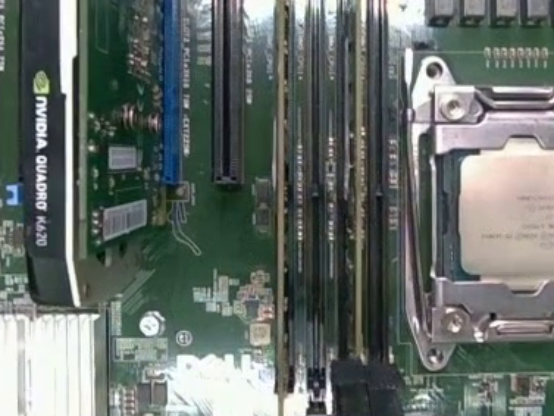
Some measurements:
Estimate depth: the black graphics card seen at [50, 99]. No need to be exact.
12 centimetres
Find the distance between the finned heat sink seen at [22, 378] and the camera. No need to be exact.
19 centimetres
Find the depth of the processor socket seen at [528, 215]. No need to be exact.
18 centimetres
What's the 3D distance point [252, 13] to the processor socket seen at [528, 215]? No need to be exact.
11 centimetres
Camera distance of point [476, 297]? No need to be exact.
19 centimetres
